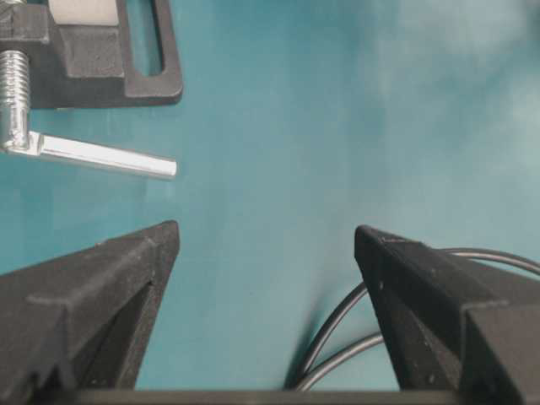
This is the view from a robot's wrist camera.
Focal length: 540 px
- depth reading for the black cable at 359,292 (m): 0.275
